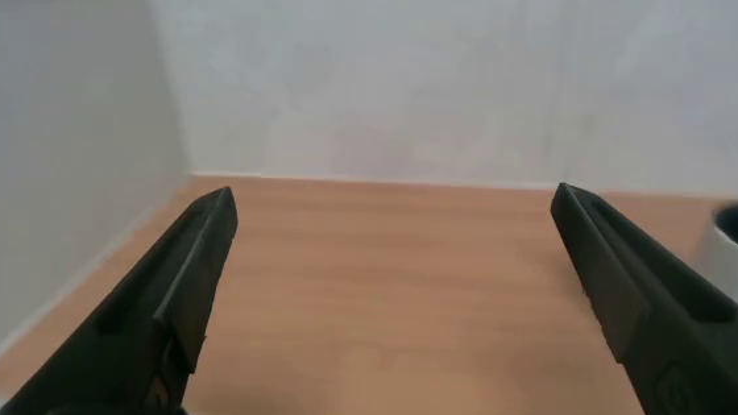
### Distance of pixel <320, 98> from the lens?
~89.3 cm.

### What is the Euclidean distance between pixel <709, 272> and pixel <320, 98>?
~70.5 cm.

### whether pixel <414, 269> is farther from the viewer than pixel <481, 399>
Yep.

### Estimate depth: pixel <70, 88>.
~65.5 cm.

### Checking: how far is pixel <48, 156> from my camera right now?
~62.0 cm.

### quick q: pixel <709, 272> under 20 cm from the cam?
Nope.

